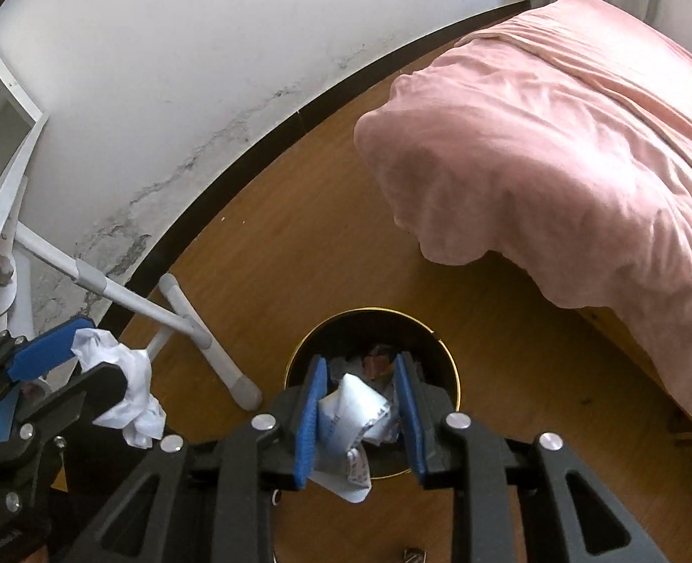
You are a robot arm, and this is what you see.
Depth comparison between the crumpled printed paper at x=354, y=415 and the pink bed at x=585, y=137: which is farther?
the pink bed
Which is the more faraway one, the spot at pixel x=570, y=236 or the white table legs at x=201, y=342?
the white table legs at x=201, y=342
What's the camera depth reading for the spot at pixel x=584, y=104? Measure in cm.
around 31.0 centimeters
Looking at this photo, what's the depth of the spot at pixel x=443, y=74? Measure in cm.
around 36.8 centimeters
